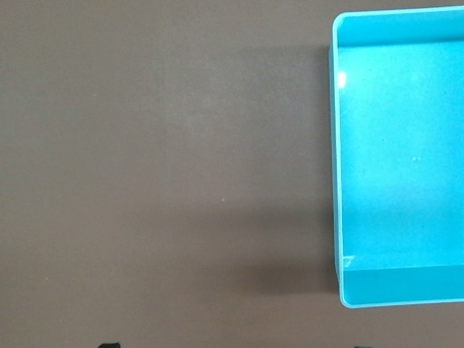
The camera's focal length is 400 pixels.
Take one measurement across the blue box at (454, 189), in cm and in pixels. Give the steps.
Actual span ~ 31.9 cm
Edge pixels: (450, 7), (458, 300)
Apparent span = sqrt((458 - 450)**2 + (300 - 7)**2) = 293 px
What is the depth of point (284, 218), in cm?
54.0
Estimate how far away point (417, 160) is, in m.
0.52
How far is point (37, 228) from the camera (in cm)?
54.9
